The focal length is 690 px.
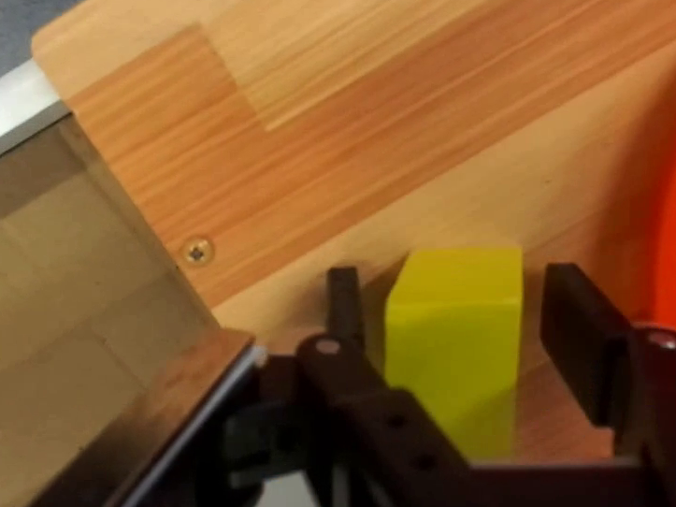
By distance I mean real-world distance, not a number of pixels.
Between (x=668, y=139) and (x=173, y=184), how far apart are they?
127 millimetres

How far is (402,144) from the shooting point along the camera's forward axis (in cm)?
17.1

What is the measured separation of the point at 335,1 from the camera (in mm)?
160

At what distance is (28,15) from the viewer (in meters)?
0.66

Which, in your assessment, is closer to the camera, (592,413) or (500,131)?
(592,413)

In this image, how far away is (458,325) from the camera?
14.7 cm

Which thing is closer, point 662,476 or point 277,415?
point 662,476

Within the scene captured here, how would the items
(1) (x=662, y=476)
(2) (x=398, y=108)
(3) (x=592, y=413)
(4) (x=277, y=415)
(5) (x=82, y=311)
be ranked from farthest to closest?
(5) (x=82, y=311), (2) (x=398, y=108), (3) (x=592, y=413), (4) (x=277, y=415), (1) (x=662, y=476)

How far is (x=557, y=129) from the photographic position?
17.2cm

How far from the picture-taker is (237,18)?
16.0cm

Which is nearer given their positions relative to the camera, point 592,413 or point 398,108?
point 592,413

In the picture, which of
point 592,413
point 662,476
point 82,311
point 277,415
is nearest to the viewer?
point 662,476

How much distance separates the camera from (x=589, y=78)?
169 millimetres

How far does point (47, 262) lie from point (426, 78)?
0.548ft

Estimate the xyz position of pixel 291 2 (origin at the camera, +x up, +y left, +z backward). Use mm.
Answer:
(59, 11, -159)

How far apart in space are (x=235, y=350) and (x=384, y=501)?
4.4cm

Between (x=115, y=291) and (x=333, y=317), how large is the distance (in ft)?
0.50

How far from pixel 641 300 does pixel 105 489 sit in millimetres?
150

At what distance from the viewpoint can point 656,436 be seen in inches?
3.70

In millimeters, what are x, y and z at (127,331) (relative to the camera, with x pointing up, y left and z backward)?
(-31, 83, -274)

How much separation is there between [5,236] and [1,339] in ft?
0.15

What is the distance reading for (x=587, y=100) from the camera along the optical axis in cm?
17.1

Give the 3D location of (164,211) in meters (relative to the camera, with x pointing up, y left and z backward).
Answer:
(0.011, 0.044, -0.173)
